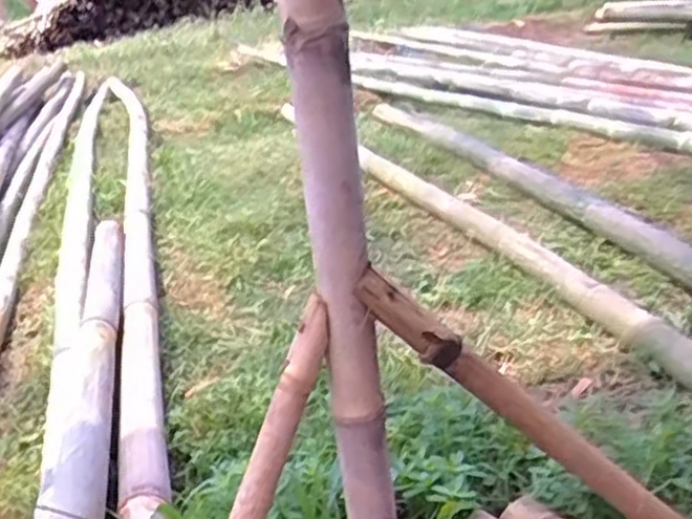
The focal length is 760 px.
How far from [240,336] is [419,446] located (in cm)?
61.3

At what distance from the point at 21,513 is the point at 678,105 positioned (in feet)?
7.20

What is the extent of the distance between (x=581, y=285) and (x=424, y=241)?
1.680 feet

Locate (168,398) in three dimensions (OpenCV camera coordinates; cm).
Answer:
(-31.6, 24.9, 132.8)

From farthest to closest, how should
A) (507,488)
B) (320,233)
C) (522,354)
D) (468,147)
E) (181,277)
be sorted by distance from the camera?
(468,147) > (181,277) > (522,354) > (507,488) > (320,233)

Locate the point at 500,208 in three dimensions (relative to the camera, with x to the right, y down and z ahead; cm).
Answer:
(42.6, -13.9, 210.6)

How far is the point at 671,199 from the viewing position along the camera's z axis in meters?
1.91

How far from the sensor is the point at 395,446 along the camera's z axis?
1162mm

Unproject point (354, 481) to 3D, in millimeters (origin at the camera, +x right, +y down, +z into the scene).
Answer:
(10, 243, 809)

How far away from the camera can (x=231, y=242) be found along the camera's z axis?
2.06 m

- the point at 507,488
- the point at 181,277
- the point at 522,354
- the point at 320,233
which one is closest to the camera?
the point at 320,233

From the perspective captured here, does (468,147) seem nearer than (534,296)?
No

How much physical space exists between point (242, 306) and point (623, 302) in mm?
809

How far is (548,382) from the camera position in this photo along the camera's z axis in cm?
135.3

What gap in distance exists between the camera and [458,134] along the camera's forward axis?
97.99 inches

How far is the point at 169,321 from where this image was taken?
5.444 feet

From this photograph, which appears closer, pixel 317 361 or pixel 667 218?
pixel 317 361

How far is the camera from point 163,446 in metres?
1.12

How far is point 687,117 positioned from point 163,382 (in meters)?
1.78

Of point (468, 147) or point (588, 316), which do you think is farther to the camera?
point (468, 147)

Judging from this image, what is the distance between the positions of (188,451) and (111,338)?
31.8 centimetres

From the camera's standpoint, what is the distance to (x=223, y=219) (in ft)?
7.74

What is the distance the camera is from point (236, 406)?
1295mm
